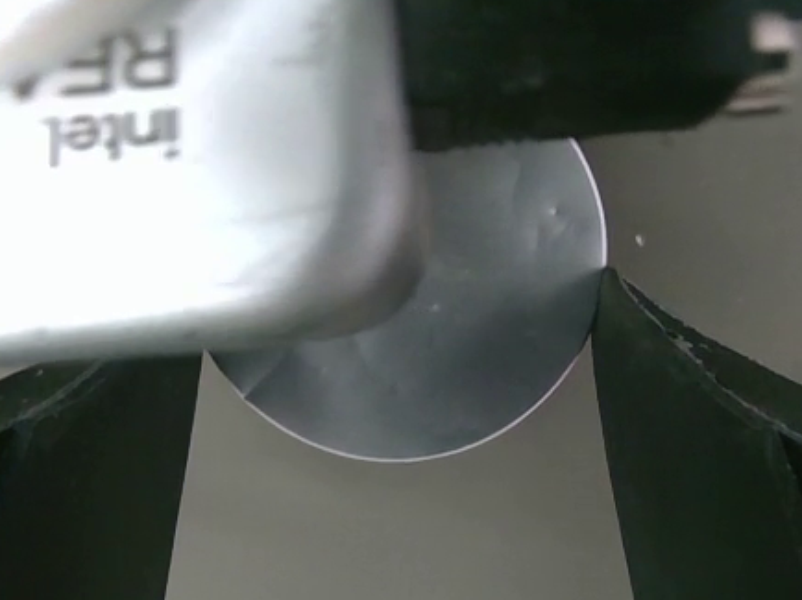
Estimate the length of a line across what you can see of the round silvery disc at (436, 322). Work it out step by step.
Actual size ~ 7.4 cm
Edge pixels: (311, 443), (590, 176)
Apparent size = sqrt((590 - 311)**2 + (443 - 176)**2) = 386 px
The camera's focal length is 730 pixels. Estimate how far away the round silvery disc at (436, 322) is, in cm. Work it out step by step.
Distance from the camera = focal length * actual size / apparent size = 730 * 7.4 / 386 = 14.0 cm
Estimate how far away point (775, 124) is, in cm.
19.6
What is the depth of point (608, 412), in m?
0.14
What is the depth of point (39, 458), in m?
0.08
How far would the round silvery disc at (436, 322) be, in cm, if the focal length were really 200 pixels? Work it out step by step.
Distance from the camera = focal length * actual size / apparent size = 200 * 7.4 / 386 = 3.8 cm
